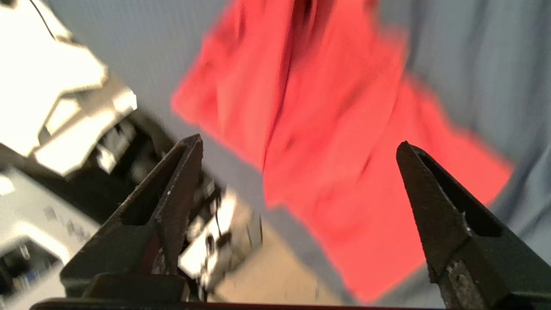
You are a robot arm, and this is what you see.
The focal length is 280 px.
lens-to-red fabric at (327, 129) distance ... 23.2cm
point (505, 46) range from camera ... 22.3cm
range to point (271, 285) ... 97.3cm
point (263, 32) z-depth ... 20.5cm
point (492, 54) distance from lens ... 22.5cm
